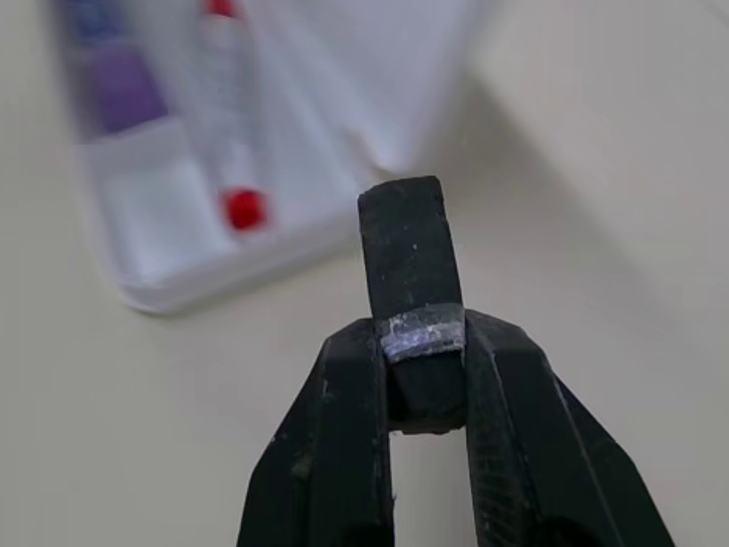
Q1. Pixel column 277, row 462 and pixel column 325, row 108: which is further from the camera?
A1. pixel column 325, row 108

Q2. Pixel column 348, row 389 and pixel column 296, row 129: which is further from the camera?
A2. pixel column 296, row 129

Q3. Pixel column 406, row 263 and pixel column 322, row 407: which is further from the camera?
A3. pixel column 406, row 263

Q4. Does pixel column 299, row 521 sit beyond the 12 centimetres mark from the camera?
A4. no

